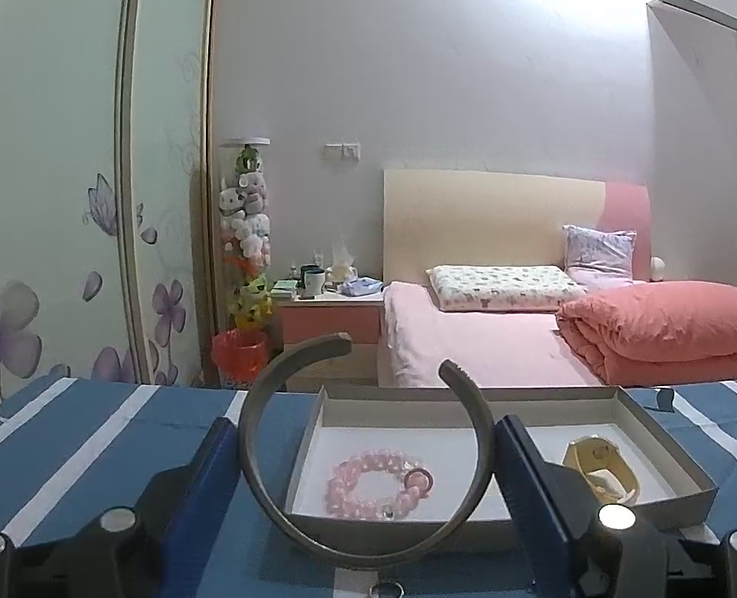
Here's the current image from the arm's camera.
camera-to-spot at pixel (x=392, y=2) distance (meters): 2.06
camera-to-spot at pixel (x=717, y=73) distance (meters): 2.11
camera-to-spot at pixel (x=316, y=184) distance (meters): 2.27
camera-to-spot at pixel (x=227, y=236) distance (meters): 2.13
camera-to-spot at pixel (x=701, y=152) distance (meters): 2.22
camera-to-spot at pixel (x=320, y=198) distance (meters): 2.29
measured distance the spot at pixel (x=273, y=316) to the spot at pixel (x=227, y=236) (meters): 0.43
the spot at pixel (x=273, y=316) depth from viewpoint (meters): 2.19
